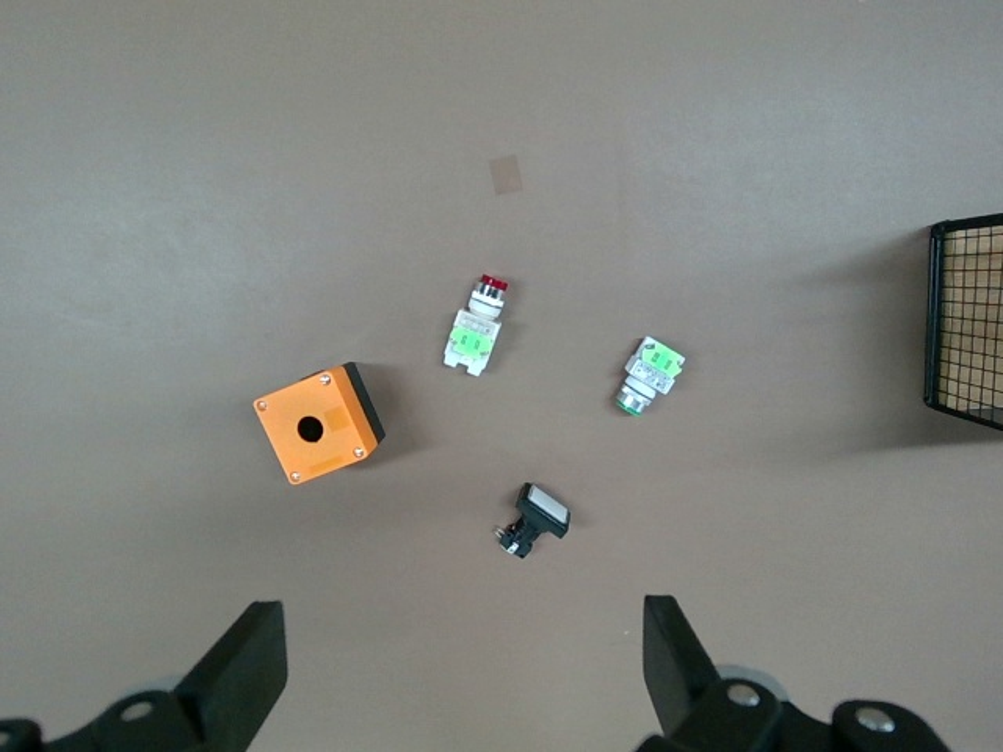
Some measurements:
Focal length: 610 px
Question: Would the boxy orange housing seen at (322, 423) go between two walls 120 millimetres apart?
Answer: Yes.

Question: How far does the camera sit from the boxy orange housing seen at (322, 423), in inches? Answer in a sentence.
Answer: The camera sees the boxy orange housing seen at (322, 423) at a depth of 19.4 inches.

